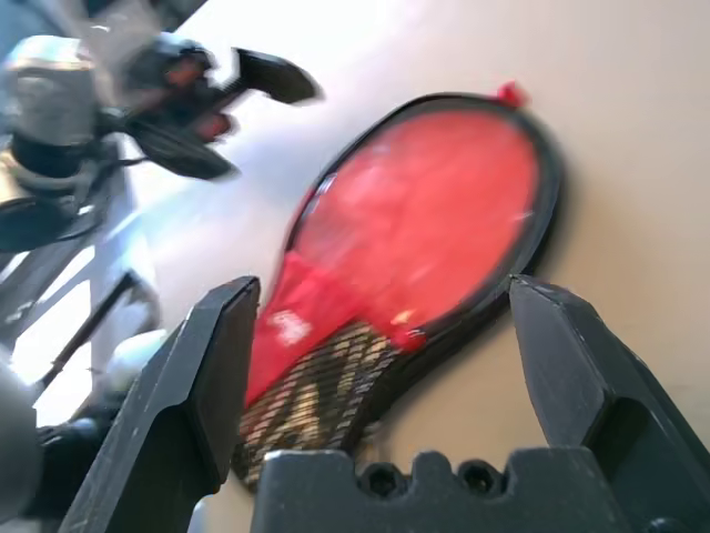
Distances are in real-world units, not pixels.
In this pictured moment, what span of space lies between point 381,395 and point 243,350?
128 mm

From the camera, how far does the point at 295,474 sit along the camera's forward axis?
5.8 centimetres

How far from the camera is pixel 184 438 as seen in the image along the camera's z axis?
0.081 metres

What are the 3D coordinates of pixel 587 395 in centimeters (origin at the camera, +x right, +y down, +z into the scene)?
(4.3, 2.4, 7.9)

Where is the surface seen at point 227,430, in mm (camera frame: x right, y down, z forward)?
(-27, 36, 95)

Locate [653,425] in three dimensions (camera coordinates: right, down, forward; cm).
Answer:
(4.9, 2.6, 7.0)

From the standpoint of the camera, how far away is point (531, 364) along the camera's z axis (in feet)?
0.344

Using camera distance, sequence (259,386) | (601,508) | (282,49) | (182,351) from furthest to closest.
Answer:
(282,49), (259,386), (182,351), (601,508)

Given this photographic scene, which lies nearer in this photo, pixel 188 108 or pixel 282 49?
pixel 188 108

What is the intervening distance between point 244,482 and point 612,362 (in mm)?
225

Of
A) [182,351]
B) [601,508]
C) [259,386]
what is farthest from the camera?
[259,386]

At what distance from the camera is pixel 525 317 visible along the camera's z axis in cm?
10.9

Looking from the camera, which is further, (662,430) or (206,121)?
(206,121)

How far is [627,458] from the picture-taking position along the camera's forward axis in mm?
75

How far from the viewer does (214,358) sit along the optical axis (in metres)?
0.089

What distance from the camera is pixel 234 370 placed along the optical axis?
0.101m

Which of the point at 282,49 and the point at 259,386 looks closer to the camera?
the point at 259,386

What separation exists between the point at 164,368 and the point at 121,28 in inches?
12.00

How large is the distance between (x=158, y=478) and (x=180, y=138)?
0.280 metres

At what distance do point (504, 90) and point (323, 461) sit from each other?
0.895 ft

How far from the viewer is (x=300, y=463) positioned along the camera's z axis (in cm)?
6.0

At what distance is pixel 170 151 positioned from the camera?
0.306m

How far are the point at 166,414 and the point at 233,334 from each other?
27 mm
